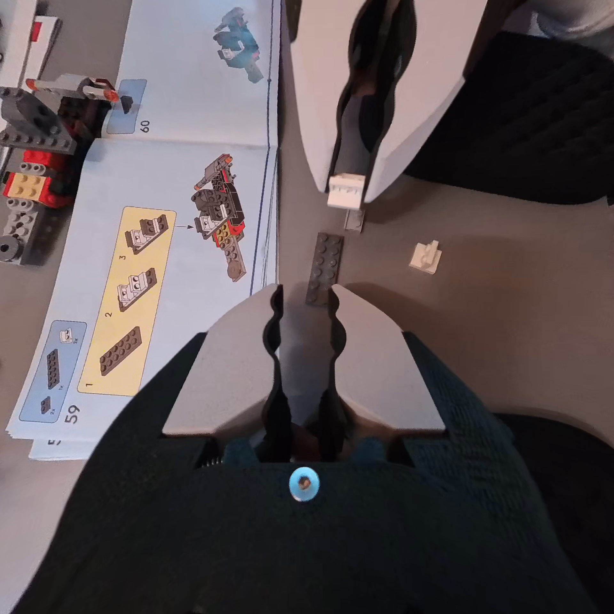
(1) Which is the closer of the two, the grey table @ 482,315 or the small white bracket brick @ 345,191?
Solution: The small white bracket brick
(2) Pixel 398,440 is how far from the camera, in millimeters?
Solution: 62 mm
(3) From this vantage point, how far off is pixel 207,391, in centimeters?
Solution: 7.2 cm
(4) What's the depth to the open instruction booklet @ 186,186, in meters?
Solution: 0.176 m
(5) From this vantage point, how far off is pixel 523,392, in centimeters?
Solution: 14.6 cm
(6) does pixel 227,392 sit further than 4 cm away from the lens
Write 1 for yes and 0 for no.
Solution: 1
